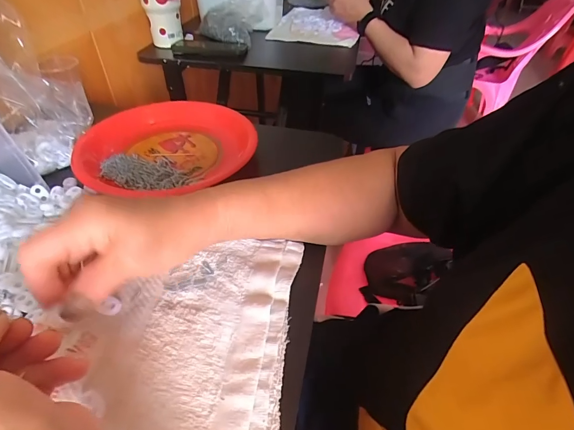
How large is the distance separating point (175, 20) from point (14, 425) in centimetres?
81.6

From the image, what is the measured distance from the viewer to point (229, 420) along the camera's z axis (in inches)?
8.80

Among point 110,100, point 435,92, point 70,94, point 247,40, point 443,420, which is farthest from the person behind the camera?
point 435,92

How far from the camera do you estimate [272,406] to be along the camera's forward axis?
0.232 metres

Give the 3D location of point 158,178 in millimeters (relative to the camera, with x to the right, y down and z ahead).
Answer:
(-157, -45, 413)

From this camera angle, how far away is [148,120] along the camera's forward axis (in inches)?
19.53

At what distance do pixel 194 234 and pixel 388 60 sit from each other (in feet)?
3.006

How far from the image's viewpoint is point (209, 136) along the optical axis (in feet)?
1.635

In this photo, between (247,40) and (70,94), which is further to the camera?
(247,40)

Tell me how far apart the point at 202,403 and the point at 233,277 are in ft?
0.342

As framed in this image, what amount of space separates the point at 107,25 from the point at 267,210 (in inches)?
29.02

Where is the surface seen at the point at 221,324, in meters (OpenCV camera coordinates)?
(-0.053, 0.088, 0.274)

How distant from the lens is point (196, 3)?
90.4 cm

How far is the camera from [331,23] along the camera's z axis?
3.213ft

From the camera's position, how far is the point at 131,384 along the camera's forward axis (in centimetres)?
23.8

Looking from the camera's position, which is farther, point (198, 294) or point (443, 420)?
point (198, 294)

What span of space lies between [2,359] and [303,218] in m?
0.226

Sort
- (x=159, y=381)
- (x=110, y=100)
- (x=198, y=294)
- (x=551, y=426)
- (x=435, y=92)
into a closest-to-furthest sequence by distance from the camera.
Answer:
1. (x=551, y=426)
2. (x=159, y=381)
3. (x=198, y=294)
4. (x=110, y=100)
5. (x=435, y=92)

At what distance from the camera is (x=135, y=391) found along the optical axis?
235 mm

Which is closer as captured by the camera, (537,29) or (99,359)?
(99,359)

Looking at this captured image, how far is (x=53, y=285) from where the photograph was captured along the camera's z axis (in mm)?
225

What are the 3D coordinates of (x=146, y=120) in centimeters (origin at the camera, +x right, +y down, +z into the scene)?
(-20.7, -13.9, 49.6)

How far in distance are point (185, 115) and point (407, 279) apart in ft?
2.222
